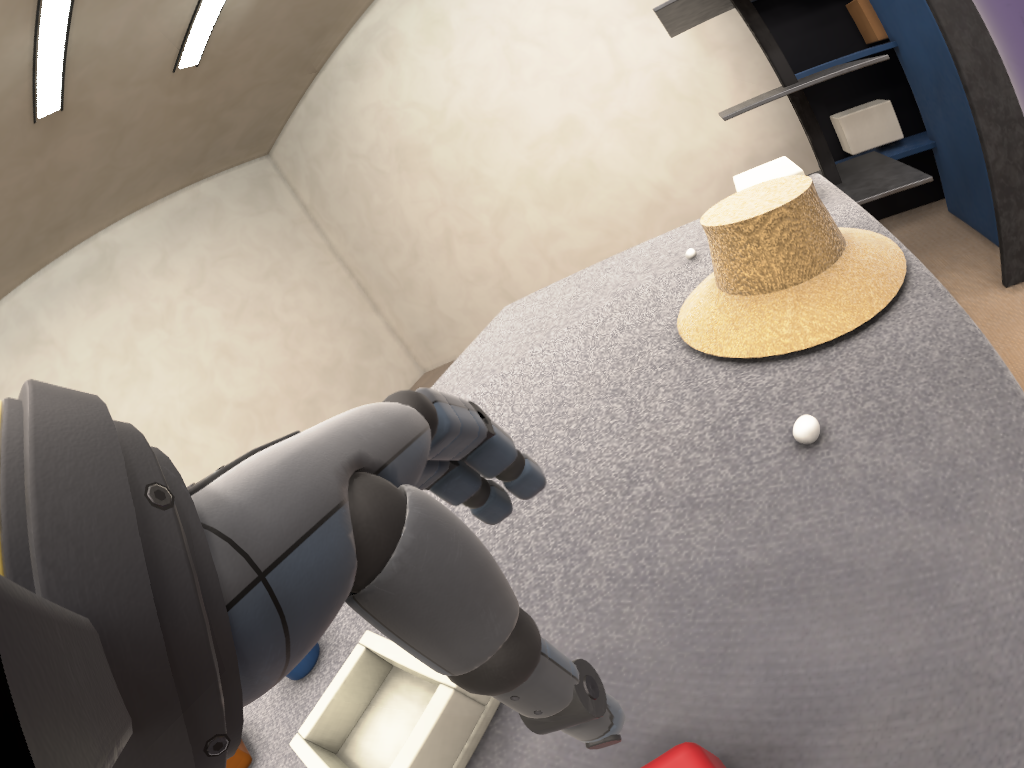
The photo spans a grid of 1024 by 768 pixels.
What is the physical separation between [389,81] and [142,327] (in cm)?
308.8

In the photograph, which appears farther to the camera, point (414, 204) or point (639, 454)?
point (414, 204)

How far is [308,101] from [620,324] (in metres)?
4.51

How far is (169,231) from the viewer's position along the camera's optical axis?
3009mm

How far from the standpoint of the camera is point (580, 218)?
314.4 centimetres

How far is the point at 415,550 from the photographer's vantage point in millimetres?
66

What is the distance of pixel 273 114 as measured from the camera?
3254 mm

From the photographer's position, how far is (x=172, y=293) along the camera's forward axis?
9.821ft

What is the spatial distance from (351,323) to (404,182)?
1707mm

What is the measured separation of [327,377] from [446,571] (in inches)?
176.30

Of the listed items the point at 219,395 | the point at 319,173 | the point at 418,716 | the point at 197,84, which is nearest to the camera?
the point at 418,716

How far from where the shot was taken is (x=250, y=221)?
3724mm

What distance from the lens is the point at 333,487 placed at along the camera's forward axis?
6.3 centimetres

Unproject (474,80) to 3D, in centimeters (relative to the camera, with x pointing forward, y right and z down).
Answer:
(272.4, -29.4, -237.8)

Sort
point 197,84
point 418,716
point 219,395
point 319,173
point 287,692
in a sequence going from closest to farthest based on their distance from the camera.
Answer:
1. point 418,716
2. point 287,692
3. point 197,84
4. point 219,395
5. point 319,173

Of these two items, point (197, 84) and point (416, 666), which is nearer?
point (416, 666)

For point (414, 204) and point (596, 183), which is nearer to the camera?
point (596, 183)

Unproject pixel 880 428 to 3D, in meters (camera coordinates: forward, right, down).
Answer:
(0.222, 0.264, 0.032)

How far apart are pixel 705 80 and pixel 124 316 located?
4.94m

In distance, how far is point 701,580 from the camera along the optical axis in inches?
9.23

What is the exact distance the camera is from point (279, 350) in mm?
3770

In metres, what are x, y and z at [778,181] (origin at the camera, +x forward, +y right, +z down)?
(0.405, 0.326, -0.247)

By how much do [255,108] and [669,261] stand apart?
13.872 ft
